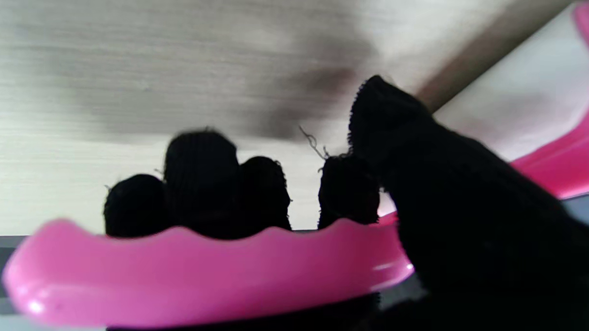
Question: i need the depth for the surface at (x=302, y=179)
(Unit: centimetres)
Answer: 18.7

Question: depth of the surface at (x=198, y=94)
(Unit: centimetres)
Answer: 9.9

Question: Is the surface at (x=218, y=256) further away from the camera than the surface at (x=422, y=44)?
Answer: nope

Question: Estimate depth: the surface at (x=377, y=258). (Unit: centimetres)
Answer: 7.5

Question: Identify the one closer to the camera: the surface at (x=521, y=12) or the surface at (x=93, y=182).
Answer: surface at (x=521, y=12)

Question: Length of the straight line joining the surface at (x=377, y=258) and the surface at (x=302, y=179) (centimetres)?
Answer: 11.5

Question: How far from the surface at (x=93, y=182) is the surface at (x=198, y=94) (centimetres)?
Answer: 11.3

